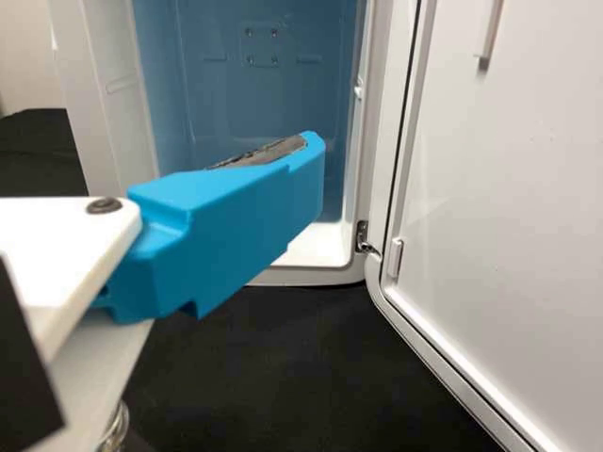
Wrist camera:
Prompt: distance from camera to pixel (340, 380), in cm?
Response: 31.2

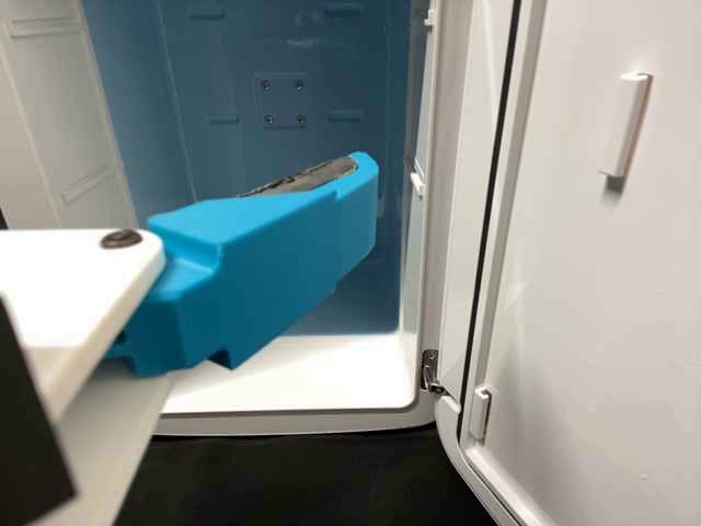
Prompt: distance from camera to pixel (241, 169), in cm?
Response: 46.6

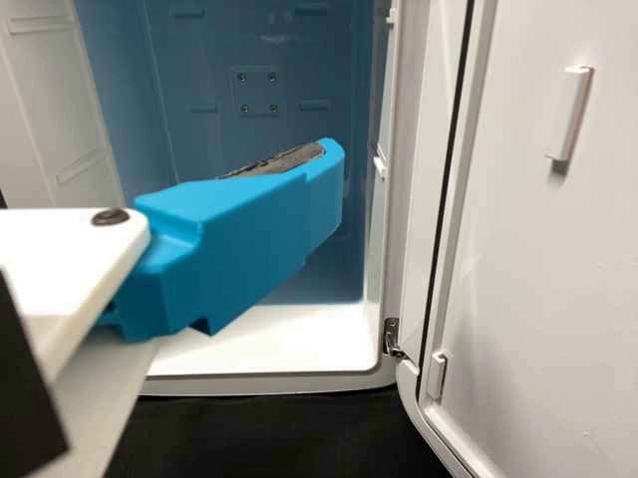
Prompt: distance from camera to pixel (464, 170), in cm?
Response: 22.2

